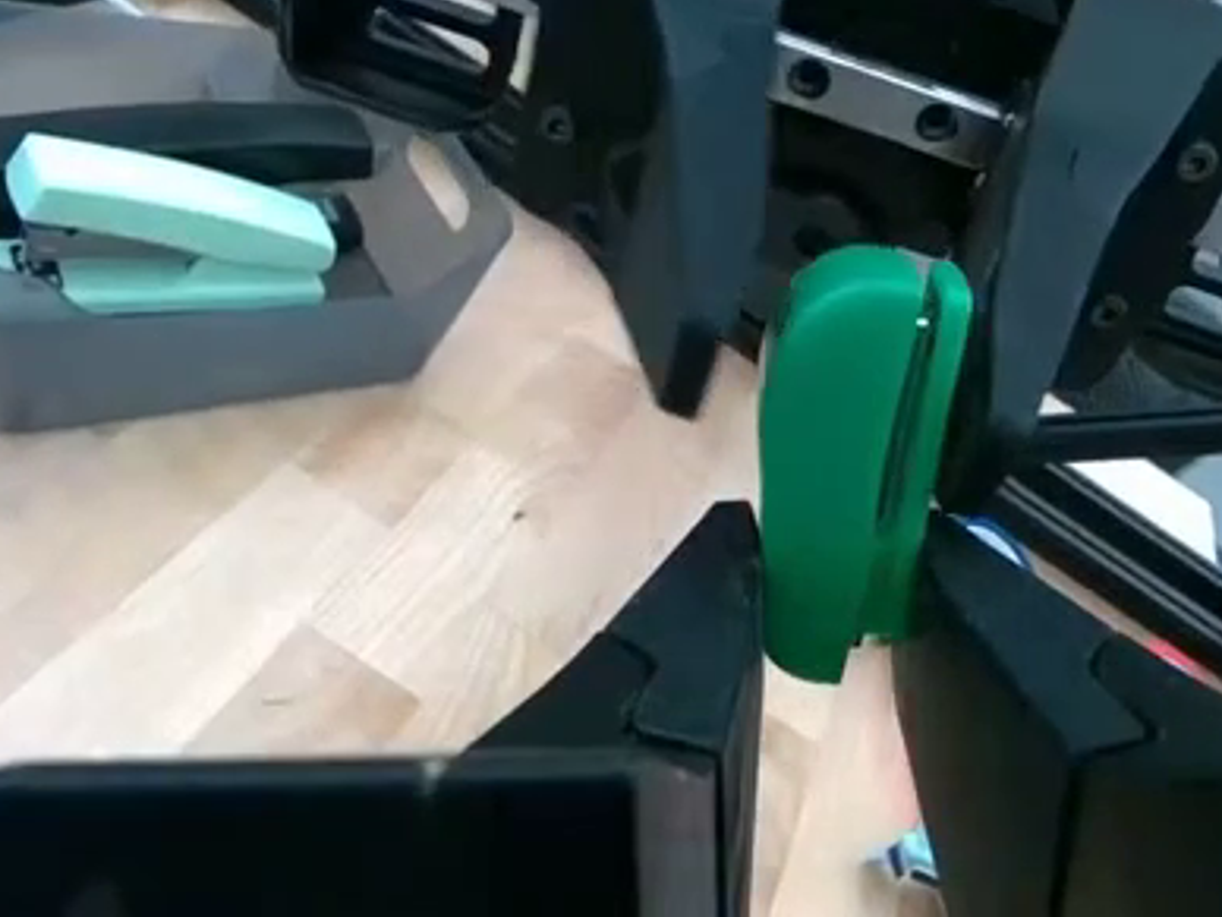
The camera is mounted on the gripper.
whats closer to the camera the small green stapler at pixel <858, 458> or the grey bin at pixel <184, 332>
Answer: The small green stapler, it seems.
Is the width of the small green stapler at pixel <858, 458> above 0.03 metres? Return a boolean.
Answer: False
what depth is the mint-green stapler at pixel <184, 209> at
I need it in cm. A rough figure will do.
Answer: I'd estimate 36 centimetres.
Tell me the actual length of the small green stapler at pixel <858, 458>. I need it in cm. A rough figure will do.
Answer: It measures roughly 4 centimetres.
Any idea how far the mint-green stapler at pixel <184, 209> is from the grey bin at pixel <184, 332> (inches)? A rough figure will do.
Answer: Just about 2 inches.
